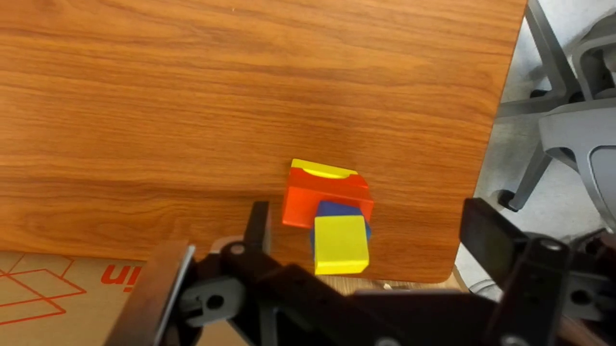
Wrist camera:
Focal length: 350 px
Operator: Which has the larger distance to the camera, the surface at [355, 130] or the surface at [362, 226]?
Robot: The surface at [355, 130]
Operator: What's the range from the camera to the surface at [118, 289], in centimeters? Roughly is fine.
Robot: Roughly 35 cm
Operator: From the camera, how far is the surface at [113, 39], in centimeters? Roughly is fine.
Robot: Roughly 29 cm
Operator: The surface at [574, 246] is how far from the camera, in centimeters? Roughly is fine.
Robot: Roughly 126 cm
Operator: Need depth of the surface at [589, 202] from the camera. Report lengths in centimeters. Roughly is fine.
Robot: Roughly 120 cm
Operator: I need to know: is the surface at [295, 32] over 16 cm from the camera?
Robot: Yes
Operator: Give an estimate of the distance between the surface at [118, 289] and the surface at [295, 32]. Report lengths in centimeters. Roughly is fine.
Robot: Roughly 29 cm
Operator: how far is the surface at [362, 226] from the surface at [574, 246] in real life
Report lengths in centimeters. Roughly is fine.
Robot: Roughly 139 cm
